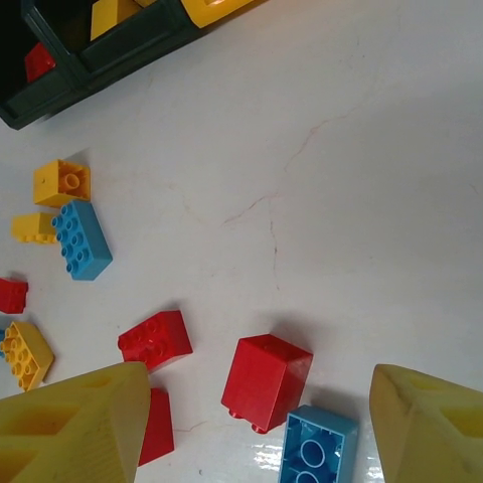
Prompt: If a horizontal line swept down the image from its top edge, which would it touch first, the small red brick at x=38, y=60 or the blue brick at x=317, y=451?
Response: The small red brick

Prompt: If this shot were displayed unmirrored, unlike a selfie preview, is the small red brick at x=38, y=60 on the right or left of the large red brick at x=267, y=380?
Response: Left

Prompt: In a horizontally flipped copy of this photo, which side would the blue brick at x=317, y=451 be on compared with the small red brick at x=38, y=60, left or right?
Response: Left

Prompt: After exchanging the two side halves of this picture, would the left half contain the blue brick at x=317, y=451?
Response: Yes

